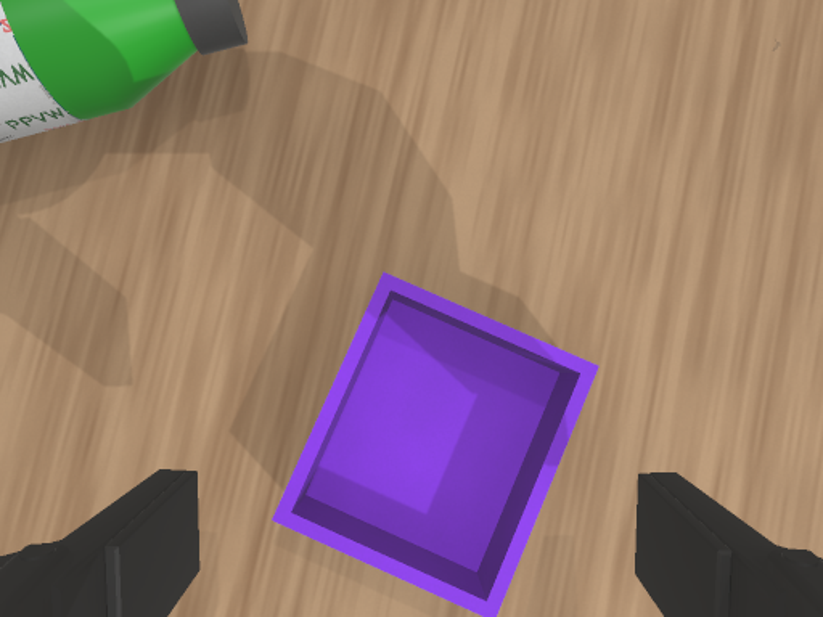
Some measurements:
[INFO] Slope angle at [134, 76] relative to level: 83 degrees
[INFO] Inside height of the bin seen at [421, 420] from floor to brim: 2 cm
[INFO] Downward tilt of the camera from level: 85 degrees
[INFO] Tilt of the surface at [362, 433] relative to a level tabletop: 0 degrees
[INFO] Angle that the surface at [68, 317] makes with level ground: 0 degrees
